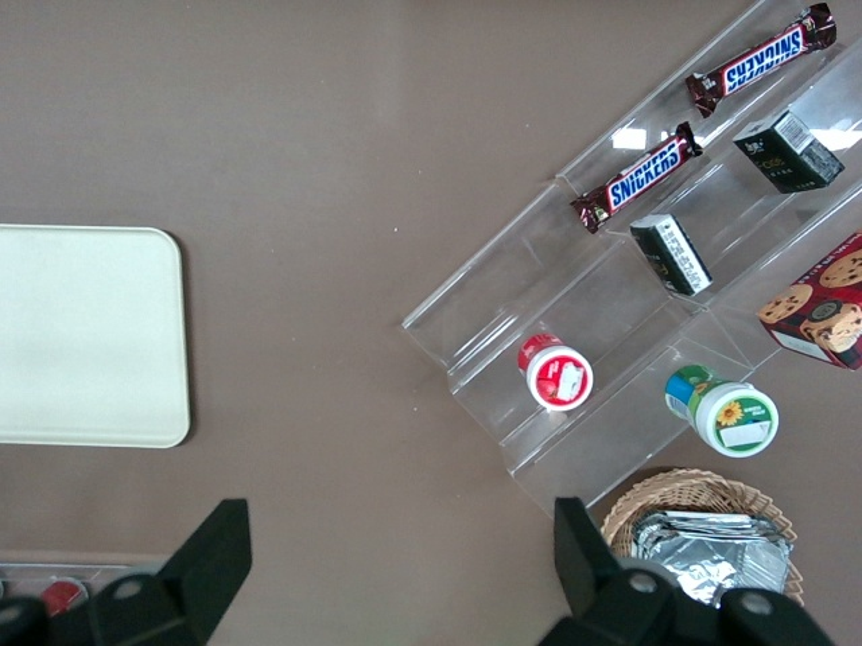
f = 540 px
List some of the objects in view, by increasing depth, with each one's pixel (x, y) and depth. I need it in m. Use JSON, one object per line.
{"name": "white green-labeled jar", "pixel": [734, 419], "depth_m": 0.374}
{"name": "red white small jar", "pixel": [556, 374], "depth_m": 0.410}
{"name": "small black box", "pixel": [668, 249], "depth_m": 0.435}
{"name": "chocolate candy bar", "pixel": [594, 209], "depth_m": 0.517}
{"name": "woven wicker basket", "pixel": [697, 490], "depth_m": 0.615}

